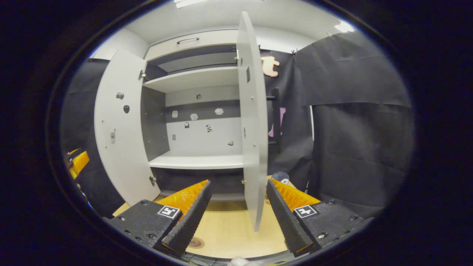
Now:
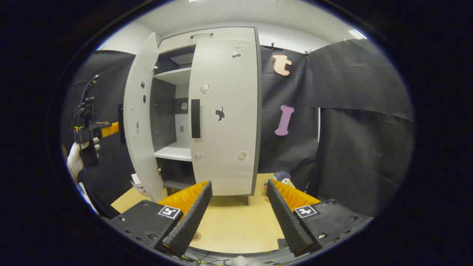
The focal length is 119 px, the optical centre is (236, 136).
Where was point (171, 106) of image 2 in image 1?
[161, 115]
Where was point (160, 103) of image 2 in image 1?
[150, 112]
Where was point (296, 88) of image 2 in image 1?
[286, 89]
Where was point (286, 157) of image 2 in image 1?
[283, 158]
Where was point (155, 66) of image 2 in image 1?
[143, 74]
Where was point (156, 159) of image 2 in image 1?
[150, 168]
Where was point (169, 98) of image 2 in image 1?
[159, 106]
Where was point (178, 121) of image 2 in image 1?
[170, 130]
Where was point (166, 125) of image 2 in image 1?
[158, 134]
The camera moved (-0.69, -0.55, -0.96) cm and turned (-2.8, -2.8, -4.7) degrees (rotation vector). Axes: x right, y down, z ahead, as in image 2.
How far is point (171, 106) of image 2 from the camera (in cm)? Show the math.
Match in image 1: (161, 115)
Lens distortion: too large to triangulate
Depth by eye ≈ 67.4 cm
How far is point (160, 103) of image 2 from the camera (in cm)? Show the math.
Match in image 1: (150, 112)
Lens distortion: too large to triangulate
Depth by eye ≈ 54.4 cm
